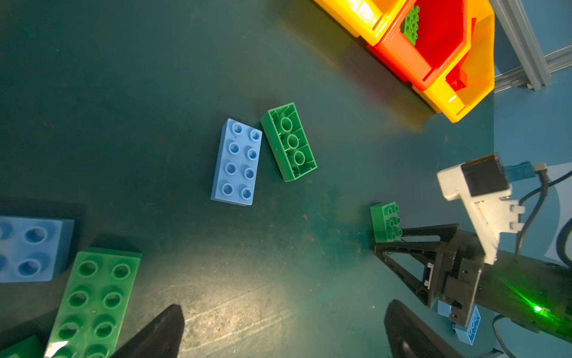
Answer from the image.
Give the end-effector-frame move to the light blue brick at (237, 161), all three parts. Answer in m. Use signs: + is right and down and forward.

(-0.035, -0.036, +0.102)

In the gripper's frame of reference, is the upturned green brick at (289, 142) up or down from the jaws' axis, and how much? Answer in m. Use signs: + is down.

-0.041

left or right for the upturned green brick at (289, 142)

right

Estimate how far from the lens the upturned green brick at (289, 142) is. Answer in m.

0.201

